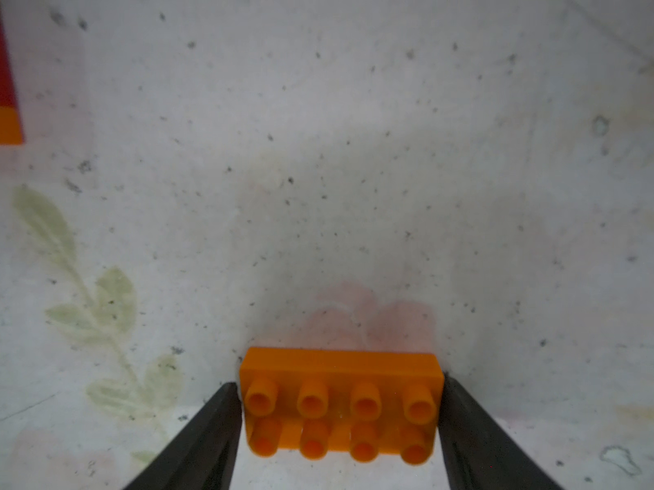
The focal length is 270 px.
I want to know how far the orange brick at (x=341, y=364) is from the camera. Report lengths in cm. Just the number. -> 8.9
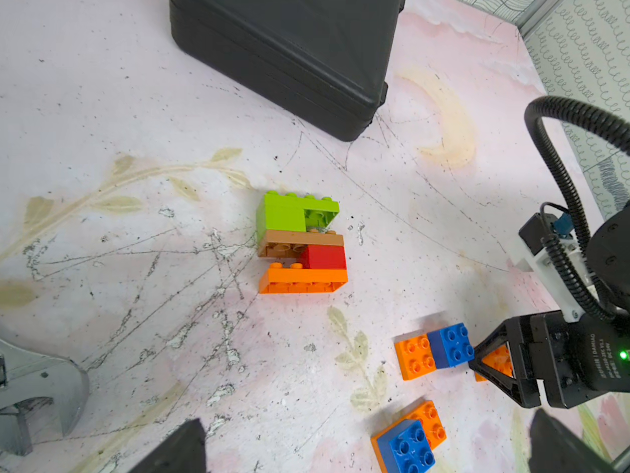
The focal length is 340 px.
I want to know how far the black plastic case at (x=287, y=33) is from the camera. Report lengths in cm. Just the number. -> 29.7
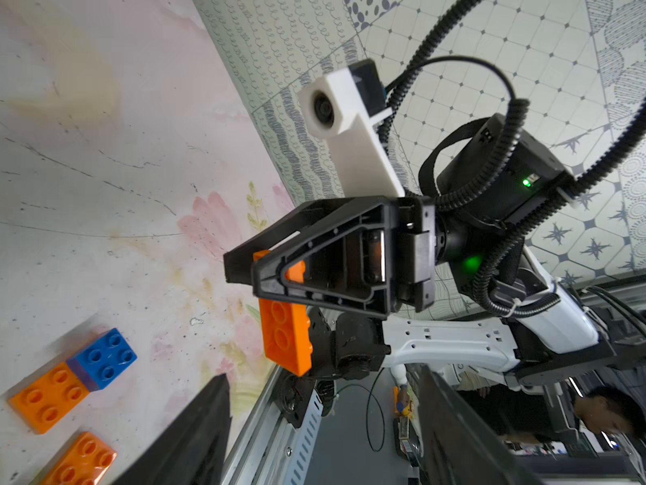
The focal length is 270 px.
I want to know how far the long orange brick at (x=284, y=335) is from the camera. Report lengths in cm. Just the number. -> 16.1
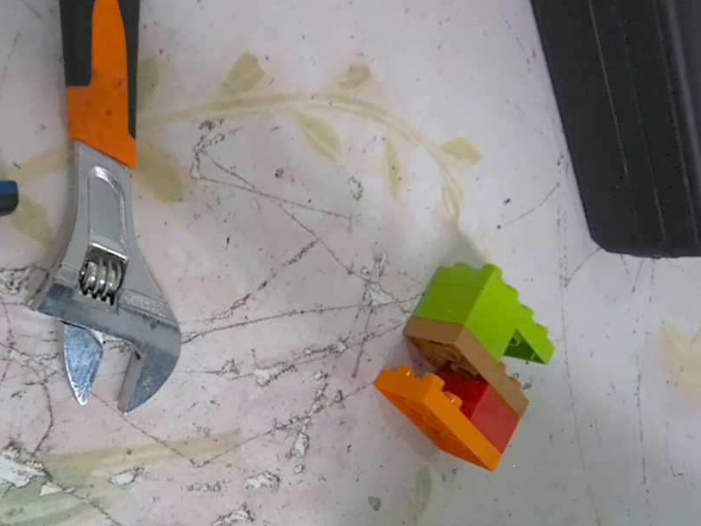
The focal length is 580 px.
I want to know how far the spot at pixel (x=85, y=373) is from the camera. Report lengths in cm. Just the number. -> 18.3
